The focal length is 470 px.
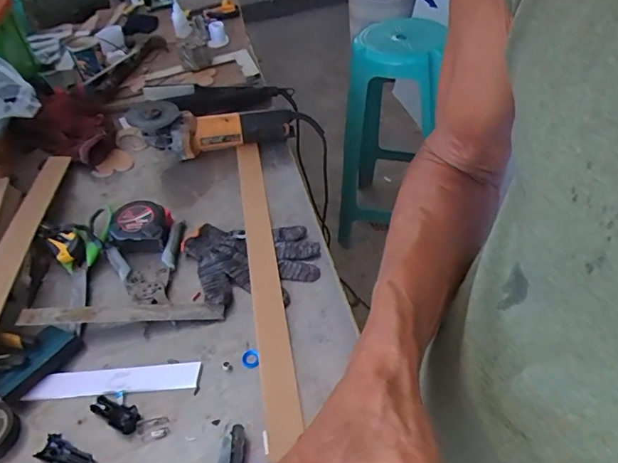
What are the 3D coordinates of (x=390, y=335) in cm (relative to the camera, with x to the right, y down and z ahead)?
(4.6, 5.8, 26.5)

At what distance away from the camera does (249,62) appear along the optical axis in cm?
108.5

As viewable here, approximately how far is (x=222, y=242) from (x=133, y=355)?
193 millimetres

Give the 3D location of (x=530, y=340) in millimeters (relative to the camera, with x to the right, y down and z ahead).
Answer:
(119, 58, 255)

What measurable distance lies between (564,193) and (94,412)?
514mm

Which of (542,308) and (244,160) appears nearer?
(542,308)

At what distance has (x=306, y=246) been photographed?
681 millimetres

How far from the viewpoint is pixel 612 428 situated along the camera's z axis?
21.7 cm

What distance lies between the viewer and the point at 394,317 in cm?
27.6

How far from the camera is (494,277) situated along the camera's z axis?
295 millimetres

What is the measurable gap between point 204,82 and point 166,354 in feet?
2.176

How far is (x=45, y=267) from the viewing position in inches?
27.02

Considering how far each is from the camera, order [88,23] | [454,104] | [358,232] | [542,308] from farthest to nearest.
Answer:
[358,232]
[88,23]
[454,104]
[542,308]

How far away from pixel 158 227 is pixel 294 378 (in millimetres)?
300

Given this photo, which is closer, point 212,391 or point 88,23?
point 212,391

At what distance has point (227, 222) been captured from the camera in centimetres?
73.8

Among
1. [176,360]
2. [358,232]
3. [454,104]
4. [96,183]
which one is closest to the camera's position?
[454,104]

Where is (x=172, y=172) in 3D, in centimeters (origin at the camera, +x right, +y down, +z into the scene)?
(-24.3, -10.5, 84.7)

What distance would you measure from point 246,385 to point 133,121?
19.46 inches

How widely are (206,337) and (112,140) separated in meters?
0.502

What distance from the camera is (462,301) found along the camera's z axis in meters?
0.325

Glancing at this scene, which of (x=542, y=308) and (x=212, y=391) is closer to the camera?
(x=542, y=308)

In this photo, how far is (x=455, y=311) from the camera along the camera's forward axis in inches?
12.75
